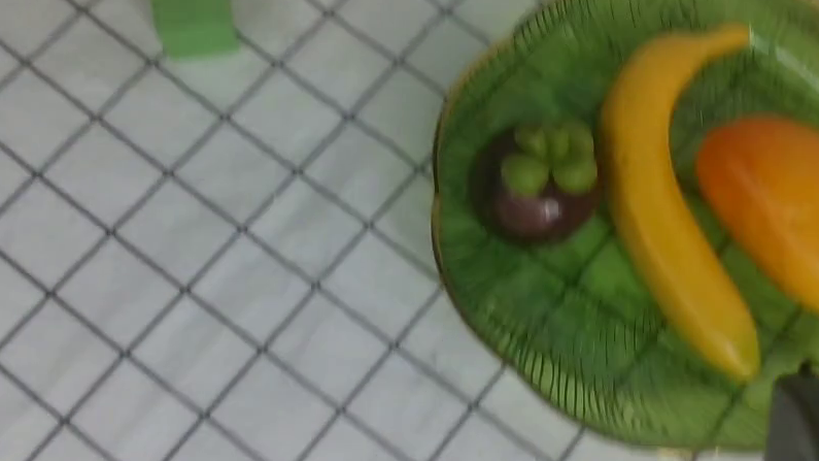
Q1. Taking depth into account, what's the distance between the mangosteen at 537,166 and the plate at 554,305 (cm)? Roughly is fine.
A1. 8 cm

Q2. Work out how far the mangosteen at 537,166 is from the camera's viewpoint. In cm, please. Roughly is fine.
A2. 42 cm

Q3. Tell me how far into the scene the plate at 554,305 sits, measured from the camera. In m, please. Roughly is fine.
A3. 0.46 m

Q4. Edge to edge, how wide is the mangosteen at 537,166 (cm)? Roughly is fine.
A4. 6 cm

